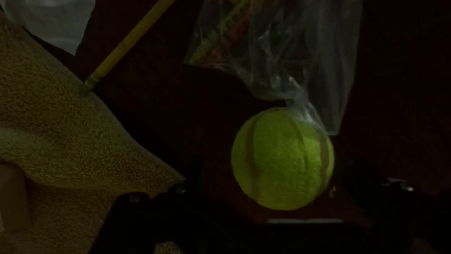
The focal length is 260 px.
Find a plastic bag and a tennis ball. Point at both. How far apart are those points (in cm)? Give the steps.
Plastic bag: pixel (280, 42), depth ≈ 12.5 cm
Tennis ball: pixel (282, 152), depth ≈ 13.8 cm
Gap across the image ≈ 5.4 cm
Depth gap = 13.8 − 12.5 = 1.3 cm
Total distance = √(gap across the image² + depth gap²) = √(5.4² + 1.3²) = 5.6 cm
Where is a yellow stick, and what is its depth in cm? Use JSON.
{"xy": [134, 34], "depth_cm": 16.8}
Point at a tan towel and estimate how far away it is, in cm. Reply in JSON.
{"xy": [66, 141], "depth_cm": 18.3}
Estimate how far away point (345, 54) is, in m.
0.13
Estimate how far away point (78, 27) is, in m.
0.17
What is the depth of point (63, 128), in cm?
18.3
